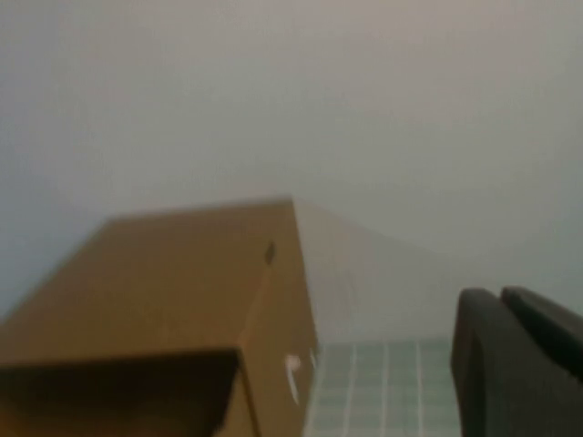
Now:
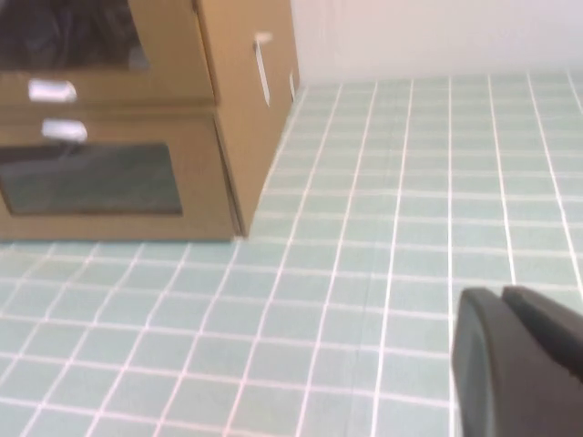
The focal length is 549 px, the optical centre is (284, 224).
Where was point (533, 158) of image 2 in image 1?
out of view
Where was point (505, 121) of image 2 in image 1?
hidden
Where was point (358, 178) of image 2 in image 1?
out of view
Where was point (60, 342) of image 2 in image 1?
out of view
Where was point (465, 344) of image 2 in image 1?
on the gripper
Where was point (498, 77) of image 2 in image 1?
hidden
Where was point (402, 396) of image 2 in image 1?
out of view
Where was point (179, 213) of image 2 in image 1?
out of view
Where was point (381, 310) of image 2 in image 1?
out of view
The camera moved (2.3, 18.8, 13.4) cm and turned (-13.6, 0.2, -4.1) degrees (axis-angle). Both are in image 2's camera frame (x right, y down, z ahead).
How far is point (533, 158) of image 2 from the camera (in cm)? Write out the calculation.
In image 1: out of view, so can't triangulate
Estimated depth ≈ 57.8 cm
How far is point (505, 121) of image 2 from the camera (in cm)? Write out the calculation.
In image 1: hidden, so can't triangulate
Estimated depth ≈ 64.5 cm
